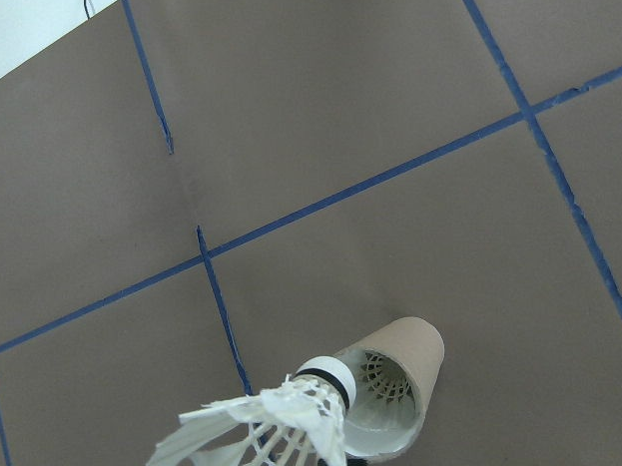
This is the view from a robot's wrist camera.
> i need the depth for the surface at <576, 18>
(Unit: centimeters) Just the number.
47.3
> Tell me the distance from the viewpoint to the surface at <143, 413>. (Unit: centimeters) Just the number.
59.3
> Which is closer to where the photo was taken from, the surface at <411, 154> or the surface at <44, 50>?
surface at <411, 154>
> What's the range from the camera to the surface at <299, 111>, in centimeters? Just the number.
56.3
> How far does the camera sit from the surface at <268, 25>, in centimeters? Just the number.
58.9
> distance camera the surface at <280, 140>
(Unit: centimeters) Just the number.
56.7
